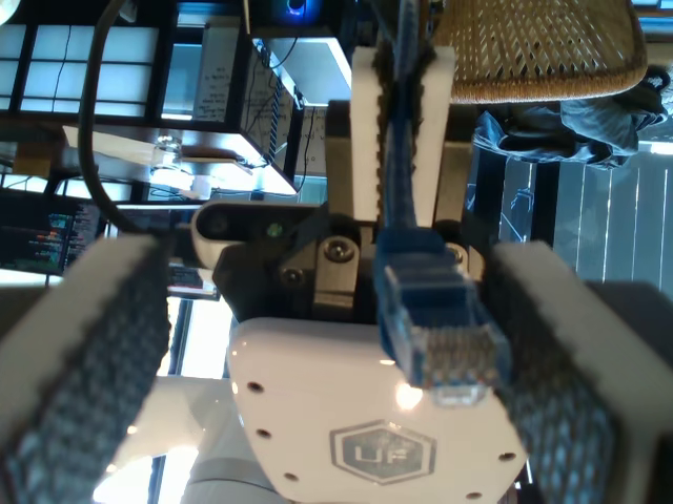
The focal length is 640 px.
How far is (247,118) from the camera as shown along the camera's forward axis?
1.75 meters

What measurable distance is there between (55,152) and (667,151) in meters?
2.73

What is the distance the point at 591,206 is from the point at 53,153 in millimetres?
2426

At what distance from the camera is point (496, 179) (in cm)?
244.3

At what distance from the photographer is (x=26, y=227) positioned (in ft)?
7.75

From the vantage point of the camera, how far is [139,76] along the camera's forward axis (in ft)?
8.26

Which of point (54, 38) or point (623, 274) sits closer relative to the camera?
point (54, 38)

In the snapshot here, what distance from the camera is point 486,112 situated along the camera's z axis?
1860mm

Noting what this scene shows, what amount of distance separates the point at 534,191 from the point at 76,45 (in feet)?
6.23

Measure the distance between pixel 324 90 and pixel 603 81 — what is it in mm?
893

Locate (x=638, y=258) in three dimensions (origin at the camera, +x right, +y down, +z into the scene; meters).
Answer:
(1.471, 0.013, 3.117)

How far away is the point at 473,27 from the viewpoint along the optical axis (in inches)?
55.02

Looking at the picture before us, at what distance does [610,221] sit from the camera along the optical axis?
3.15 m

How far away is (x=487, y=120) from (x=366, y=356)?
5.925 feet

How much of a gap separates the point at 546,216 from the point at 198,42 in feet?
4.96

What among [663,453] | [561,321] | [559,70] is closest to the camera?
[663,453]

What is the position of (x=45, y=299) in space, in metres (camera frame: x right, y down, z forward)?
(-0.047, 0.007, 0.105)

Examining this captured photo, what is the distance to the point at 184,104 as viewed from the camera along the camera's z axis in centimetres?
255.2

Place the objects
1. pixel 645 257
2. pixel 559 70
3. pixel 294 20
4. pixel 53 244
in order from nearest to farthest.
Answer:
pixel 559 70, pixel 294 20, pixel 53 244, pixel 645 257

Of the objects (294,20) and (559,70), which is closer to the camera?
(559,70)

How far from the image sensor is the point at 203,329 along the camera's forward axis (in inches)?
98.55

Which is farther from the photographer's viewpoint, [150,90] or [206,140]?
[150,90]

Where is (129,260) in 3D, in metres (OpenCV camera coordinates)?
(-0.037, 0.001, 0.118)
